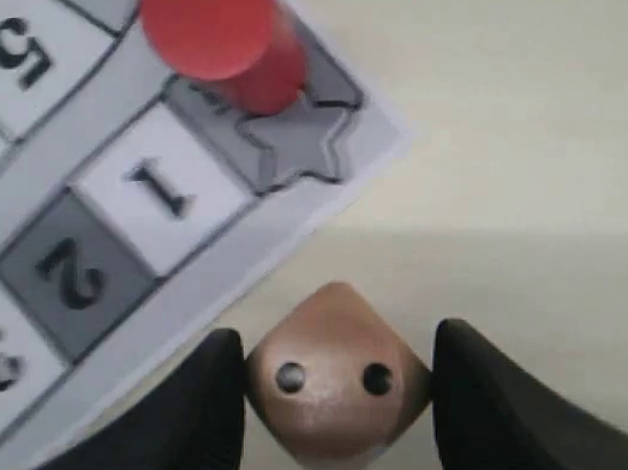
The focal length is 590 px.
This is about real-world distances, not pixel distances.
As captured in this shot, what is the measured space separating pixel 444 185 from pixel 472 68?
1.49 inches

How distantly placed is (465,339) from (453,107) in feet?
0.35

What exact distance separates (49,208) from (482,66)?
154 millimetres

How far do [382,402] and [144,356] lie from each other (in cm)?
12.4

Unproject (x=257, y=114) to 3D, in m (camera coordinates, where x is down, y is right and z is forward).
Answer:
(-0.040, -0.019, 0.196)

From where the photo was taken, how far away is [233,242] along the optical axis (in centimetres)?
20.1

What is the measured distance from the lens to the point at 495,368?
0.306 ft

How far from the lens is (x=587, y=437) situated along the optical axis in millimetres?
73

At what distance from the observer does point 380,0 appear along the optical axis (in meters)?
0.19

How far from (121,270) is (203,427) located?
13.0 centimetres

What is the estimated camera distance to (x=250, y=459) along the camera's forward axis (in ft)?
0.67

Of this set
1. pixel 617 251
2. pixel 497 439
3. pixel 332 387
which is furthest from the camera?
pixel 617 251

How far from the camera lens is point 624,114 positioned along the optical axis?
18.4cm

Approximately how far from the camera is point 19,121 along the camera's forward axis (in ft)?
0.68

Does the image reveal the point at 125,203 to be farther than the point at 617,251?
Yes

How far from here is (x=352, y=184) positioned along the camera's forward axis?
195mm

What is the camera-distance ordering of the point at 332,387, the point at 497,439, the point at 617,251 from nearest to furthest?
1. the point at 497,439
2. the point at 332,387
3. the point at 617,251

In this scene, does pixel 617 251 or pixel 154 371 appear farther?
pixel 154 371

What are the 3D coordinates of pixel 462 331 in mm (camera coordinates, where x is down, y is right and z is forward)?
(18, 27, 109)

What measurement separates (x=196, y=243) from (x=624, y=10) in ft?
0.51

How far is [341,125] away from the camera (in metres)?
0.20

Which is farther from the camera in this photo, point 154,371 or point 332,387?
point 154,371

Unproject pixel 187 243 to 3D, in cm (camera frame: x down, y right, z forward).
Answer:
(0.3, -4.3, 20.3)
